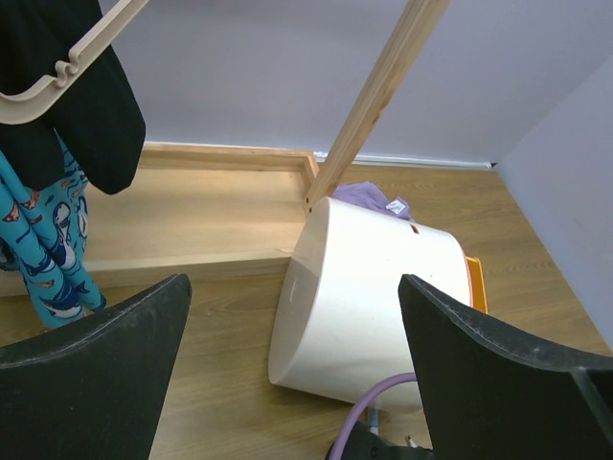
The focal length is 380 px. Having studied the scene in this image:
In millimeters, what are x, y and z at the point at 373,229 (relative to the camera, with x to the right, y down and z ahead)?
(70, -5, 410)

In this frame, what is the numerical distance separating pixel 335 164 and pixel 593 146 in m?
0.66

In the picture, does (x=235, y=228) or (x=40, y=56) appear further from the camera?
(x=235, y=228)

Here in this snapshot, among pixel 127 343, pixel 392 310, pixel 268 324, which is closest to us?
pixel 127 343

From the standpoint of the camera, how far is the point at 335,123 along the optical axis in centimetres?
78.2

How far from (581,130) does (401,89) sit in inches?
18.49

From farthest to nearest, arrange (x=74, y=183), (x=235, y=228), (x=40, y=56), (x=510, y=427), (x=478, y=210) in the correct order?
1. (x=478, y=210)
2. (x=235, y=228)
3. (x=74, y=183)
4. (x=40, y=56)
5. (x=510, y=427)

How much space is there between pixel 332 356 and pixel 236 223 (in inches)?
13.64

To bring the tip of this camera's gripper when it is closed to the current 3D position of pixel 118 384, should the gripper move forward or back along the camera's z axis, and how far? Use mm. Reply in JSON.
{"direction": "back", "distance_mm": 54}

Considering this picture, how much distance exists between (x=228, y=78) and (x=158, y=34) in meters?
0.12

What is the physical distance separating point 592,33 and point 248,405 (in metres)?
0.94

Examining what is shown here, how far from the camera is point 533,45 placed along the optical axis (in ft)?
2.42

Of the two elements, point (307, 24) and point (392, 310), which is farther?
point (307, 24)

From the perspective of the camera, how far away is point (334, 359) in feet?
1.24

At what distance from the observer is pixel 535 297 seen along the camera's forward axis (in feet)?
2.64

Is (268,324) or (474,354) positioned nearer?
(474,354)

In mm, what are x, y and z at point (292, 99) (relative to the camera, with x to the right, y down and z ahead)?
(-31, -253, 702)

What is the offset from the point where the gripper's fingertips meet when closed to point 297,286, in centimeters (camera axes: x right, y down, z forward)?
(-0.8, 4.5, 31.8)

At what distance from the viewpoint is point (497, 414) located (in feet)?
0.24

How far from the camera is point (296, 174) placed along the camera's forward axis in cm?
76.3

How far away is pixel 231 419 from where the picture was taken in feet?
1.60

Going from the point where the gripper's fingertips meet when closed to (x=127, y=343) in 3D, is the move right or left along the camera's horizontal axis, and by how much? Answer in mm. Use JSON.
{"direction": "left", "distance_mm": 42}

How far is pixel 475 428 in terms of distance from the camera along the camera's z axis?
8.2 cm

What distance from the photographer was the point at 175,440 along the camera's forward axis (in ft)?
1.49

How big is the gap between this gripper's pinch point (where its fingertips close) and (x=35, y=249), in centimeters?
24.5

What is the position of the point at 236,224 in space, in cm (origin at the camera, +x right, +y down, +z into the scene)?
(-12.7, -1.7, 65.2)

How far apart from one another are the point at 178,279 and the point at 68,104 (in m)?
0.22
